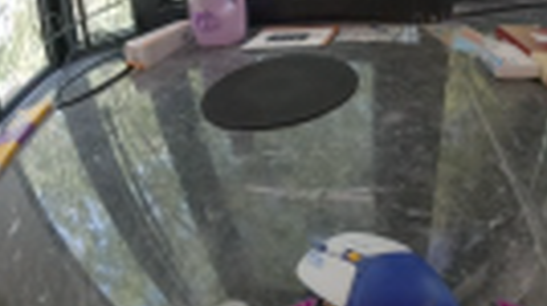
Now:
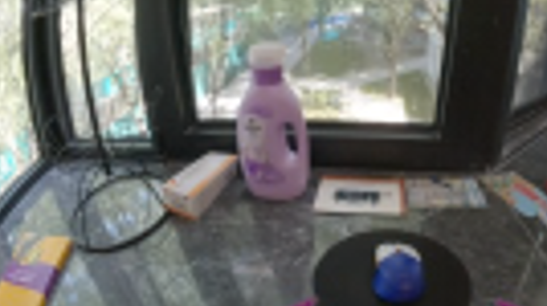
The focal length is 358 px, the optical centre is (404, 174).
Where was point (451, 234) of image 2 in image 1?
[362, 57]
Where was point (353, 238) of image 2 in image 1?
[265, 61]
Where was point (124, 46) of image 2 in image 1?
out of view
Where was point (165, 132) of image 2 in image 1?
[143, 13]
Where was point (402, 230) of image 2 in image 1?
[314, 54]
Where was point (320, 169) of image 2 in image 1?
[264, 24]
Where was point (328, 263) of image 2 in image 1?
[230, 77]
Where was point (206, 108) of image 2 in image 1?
out of view
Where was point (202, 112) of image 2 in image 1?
out of view
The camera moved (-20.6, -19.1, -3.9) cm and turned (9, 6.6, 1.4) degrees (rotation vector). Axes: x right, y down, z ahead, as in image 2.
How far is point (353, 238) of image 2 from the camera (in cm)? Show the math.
Match in image 1: (265, 61)
Lens distortion: too large to triangulate
Depth by eye ~ 55.1 cm
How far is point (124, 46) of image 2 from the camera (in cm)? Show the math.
Match in image 1: out of view, so can't triangulate
Depth by eye ~ 55.3 cm
